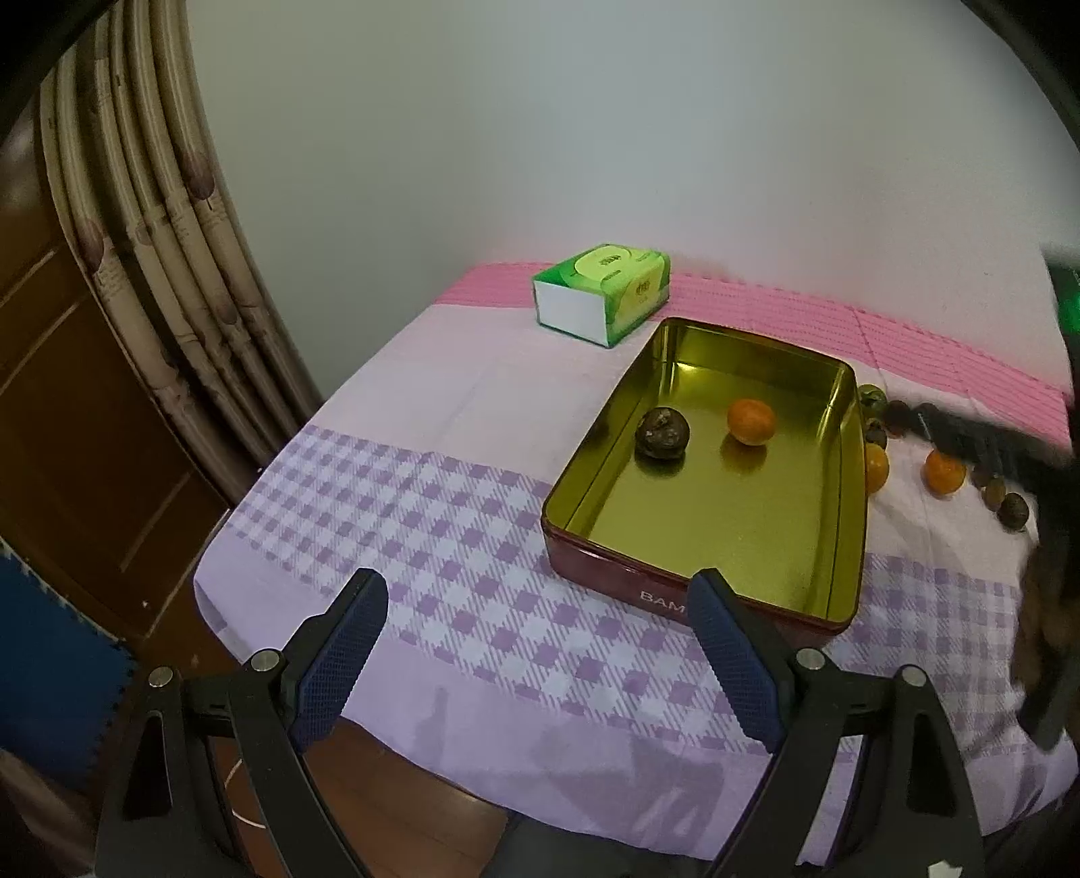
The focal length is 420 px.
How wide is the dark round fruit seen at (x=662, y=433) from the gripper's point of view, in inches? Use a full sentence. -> In reality, the dark round fruit seen at (x=662, y=433) is 1.5 in wide.
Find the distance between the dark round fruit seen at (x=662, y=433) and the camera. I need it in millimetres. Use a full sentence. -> The distance from the camera to the dark round fruit seen at (x=662, y=433) is 275 mm.
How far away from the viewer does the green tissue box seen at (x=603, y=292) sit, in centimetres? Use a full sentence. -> The depth of the green tissue box seen at (x=603, y=292) is 35.8 cm.
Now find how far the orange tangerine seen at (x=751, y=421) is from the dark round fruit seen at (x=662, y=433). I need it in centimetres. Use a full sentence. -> The distance separating the dark round fruit seen at (x=662, y=433) and the orange tangerine seen at (x=751, y=421) is roughly 6.7 cm.
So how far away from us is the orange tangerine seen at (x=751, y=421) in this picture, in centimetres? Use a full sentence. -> The estimated depth of the orange tangerine seen at (x=751, y=421) from the camera is 26.6 cm.
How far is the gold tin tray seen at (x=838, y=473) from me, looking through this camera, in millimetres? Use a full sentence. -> The z-distance from the camera to the gold tin tray seen at (x=838, y=473) is 244 mm.
